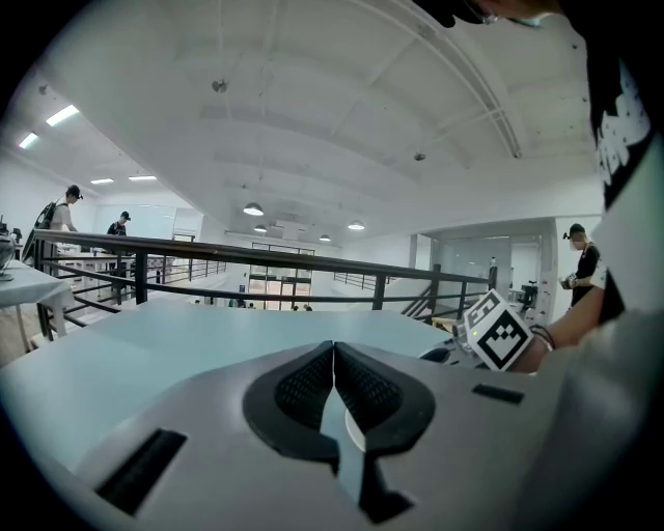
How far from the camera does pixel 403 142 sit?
2.672 meters

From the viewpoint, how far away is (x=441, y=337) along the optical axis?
0.504m

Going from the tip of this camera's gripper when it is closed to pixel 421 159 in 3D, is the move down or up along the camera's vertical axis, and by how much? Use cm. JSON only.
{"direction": "up", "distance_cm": 178.6}

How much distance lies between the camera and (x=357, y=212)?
20.202 ft

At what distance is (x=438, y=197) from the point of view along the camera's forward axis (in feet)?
11.251

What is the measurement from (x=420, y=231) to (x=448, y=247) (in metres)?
1.395

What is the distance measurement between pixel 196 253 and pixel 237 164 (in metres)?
4.516

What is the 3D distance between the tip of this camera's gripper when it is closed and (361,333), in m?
0.484

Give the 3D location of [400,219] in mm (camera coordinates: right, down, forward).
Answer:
(2301, -1421, 4678)

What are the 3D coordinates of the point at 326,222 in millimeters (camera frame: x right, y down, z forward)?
(-124, -1794, 6698)

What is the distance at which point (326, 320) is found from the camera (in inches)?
25.04

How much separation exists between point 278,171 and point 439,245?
5695 mm

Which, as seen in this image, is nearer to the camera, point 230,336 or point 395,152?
point 230,336

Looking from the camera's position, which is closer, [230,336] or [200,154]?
[230,336]

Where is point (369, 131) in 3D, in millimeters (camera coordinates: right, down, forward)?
(821, -2676, 2561)

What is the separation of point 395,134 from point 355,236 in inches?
174.78

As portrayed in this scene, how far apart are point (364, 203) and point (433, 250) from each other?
2950 mm

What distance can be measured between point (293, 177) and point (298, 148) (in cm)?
116.5

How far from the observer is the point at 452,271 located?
4.233 metres

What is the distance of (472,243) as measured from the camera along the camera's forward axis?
3642 millimetres

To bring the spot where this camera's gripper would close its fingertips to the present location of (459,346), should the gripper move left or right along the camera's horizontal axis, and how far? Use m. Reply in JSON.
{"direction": "right", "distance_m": 0.180}

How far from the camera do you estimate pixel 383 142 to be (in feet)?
9.249

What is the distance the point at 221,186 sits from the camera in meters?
4.446

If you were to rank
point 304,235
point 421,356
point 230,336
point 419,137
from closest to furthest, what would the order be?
1. point 421,356
2. point 230,336
3. point 419,137
4. point 304,235

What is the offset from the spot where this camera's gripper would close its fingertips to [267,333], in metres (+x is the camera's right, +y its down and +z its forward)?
(-0.202, 0.166, 0.340)

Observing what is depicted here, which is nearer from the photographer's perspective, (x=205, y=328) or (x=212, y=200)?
(x=205, y=328)

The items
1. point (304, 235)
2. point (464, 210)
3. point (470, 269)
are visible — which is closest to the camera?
point (464, 210)
